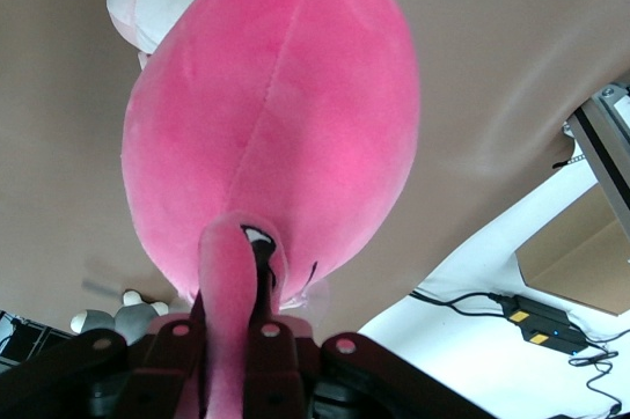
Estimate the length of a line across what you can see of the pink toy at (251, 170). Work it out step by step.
Real size ≈ 11.8 cm
Edges: (134, 85), (360, 249)
Apparent size = √((360 - 134)² + (249 - 85)²) = 279 px
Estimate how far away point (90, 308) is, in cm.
112.8
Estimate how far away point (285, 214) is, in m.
0.15
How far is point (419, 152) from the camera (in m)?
0.63
